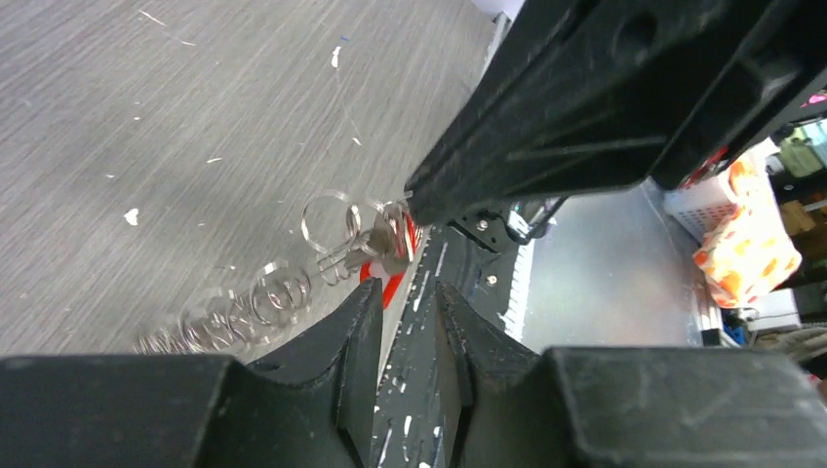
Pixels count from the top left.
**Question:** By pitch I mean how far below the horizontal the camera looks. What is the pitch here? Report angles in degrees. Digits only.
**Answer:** 47

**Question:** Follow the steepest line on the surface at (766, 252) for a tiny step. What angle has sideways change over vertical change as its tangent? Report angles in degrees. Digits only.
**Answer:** 56

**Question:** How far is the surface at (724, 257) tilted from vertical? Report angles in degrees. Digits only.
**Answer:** 38

